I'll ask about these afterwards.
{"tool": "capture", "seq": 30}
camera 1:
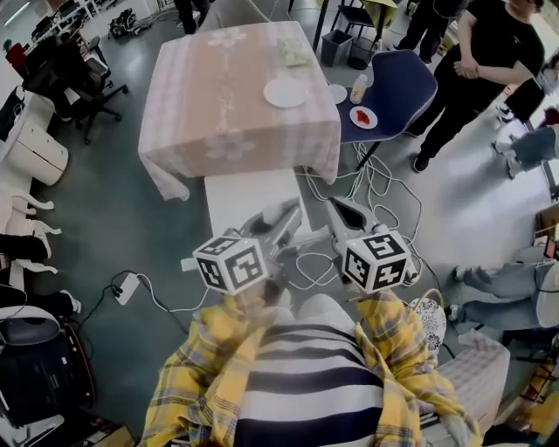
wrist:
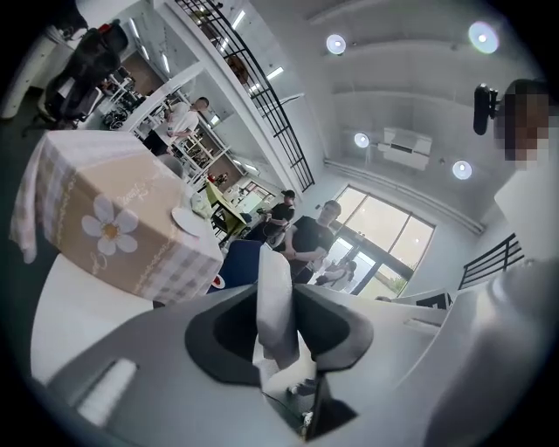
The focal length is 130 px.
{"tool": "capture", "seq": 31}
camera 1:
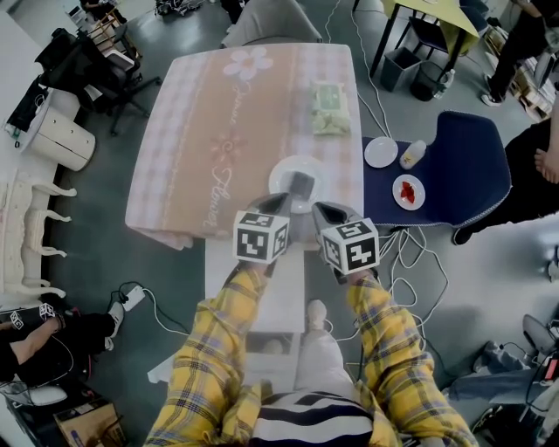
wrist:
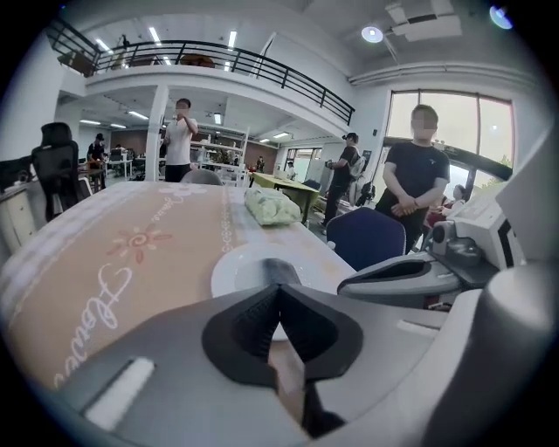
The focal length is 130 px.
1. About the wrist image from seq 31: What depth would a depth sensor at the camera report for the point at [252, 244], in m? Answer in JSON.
{"value_m": 0.21}
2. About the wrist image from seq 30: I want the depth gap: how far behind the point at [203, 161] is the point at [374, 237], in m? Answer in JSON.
{"value_m": 0.51}
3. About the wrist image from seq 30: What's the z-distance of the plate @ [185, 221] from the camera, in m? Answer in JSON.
{"value_m": 0.44}
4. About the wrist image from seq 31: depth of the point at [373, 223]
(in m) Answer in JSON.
{"value_m": 0.58}
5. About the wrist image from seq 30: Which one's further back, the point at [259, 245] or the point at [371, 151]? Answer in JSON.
{"value": "point at [371, 151]"}
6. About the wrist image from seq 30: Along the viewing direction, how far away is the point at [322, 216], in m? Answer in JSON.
{"value_m": 1.40}
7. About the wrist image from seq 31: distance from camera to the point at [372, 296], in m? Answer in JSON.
{"value_m": 0.08}
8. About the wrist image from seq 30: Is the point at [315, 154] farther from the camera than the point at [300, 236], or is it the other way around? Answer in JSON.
{"value": "point at [315, 154]"}
